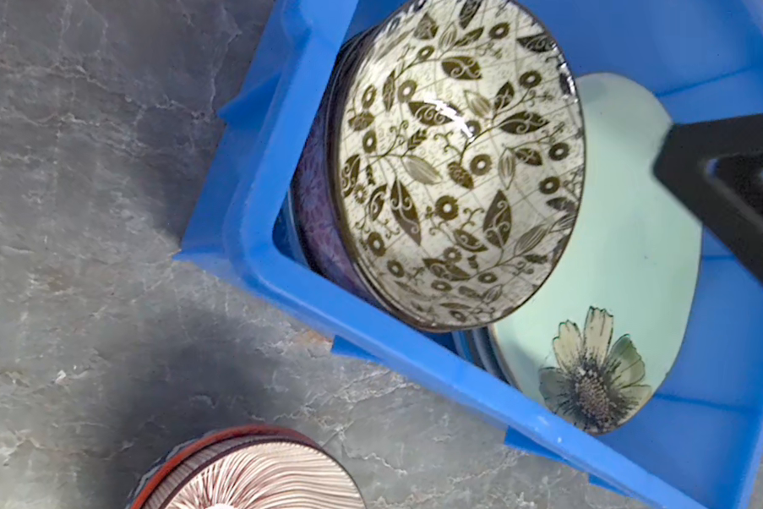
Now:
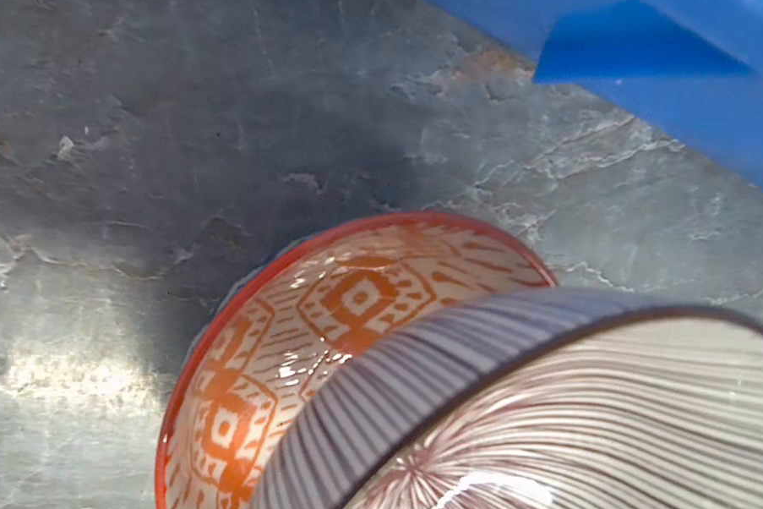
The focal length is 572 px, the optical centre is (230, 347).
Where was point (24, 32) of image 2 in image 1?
[46, 312]
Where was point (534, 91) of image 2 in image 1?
[333, 354]
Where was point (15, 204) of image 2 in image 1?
[23, 410]
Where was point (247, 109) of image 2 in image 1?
[172, 358]
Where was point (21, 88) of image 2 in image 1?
[39, 342]
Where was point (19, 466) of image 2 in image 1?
out of view
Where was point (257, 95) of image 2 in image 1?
[178, 351]
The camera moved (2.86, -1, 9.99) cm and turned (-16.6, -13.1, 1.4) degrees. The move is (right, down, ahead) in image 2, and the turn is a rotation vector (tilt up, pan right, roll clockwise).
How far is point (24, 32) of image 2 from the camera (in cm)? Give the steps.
Match in image 1: (46, 312)
Lens distortion: small, but non-square pixels can throw off triangulation
Depth ≈ 14.7 cm
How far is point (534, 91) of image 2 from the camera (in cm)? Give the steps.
Match in image 1: (333, 354)
Lens distortion: small, but non-square pixels can throw off triangulation
Depth ≈ 18.4 cm
